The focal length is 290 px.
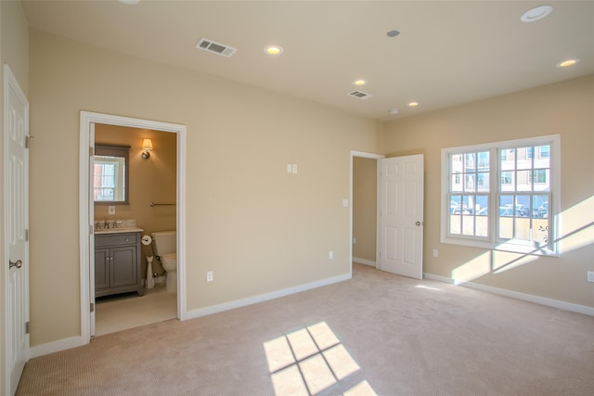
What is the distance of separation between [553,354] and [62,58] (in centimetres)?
507

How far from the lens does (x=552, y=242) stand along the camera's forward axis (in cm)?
372

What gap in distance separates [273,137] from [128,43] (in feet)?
6.15

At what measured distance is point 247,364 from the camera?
240 cm

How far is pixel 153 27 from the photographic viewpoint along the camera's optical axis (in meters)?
2.50

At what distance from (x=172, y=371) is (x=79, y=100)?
2.51 meters

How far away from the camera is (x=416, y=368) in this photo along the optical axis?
2348mm

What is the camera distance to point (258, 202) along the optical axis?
152 inches

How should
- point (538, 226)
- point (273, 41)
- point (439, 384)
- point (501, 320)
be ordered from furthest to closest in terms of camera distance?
point (538, 226) → point (501, 320) → point (273, 41) → point (439, 384)

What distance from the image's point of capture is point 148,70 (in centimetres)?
306

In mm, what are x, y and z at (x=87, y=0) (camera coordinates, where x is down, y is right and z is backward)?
(-1445, -1530, -2145)

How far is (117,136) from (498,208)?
5672 mm

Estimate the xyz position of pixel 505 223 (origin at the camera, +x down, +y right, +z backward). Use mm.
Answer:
(373, 2993, -4215)

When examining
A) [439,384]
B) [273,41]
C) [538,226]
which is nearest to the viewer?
[439,384]

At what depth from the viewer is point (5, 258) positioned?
1745mm

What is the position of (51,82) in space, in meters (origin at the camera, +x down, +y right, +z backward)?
(-1.02, -2.16, -2.58)

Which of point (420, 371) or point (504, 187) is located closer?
point (420, 371)

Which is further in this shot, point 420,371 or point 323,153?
point 323,153

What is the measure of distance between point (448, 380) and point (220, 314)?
2358 mm

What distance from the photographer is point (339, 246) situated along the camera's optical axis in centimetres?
482

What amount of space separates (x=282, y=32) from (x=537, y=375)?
3.46 m

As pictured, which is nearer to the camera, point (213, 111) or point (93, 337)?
point (93, 337)

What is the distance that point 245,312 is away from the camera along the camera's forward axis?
3459mm
